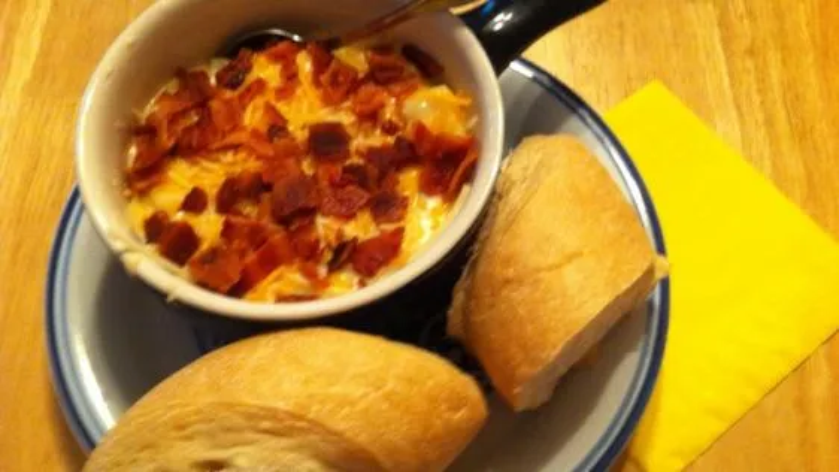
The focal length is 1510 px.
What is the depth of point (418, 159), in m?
0.480
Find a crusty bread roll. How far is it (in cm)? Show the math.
Location: (548, 268)
Opposite edges: (509, 402), (587, 151)
Size in the image = √((587 - 509)² + (402 - 151)²) = 263 px
Real size ≈ 8.0 cm
Depth = focal length × real size / size in the image = 1510 × 8.0 / 263 = 45.9 cm
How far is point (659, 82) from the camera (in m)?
0.566
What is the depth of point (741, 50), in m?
0.576
